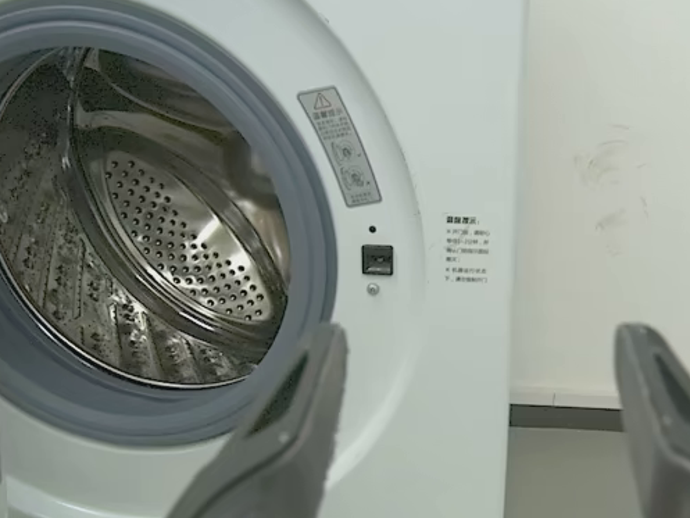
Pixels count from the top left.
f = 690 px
Q1. Find the depth of the machine @ (444, 92). Tell me briefly.
A1. Roughly 17.1 inches from the viewpoint.

Q2. how about pixel (626, 302), is it farther than 30 inches from the camera
A2. Yes.

Q3. Say the depth of pixel (593, 271). Answer in a sentence.
A3. It's 40.8 inches away.

Q4. How far back from the lens is pixel (183, 436)? Tell me briefly.
A4. 22.9 inches from the camera.

Q5. How far is pixel (233, 95) from me, looking through this camera? Answer in a sentence.
A5. It's 19.2 inches away.

Q6. Quick one: depth of pixel (21, 61)? Tell me briefly.
A6. Depth: 22.1 inches.

Q7. Tell me if pixel (261, 125) is farther away than pixel (592, 431).
A7. No.

Q8. Pixel (261, 125) from the machine @ (444, 92), distance? Tell me briefly.
A8. Around 5.1 inches.

